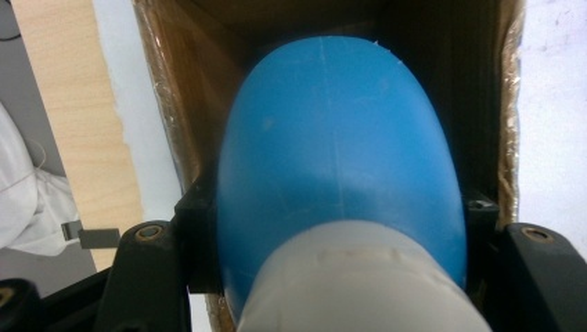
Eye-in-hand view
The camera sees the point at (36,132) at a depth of 995 mm.
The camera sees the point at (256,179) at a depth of 72 mm.
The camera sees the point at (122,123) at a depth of 272 mm.
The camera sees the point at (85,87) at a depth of 274 mm.
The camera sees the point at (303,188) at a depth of 68 mm.
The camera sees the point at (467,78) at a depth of 92 mm.
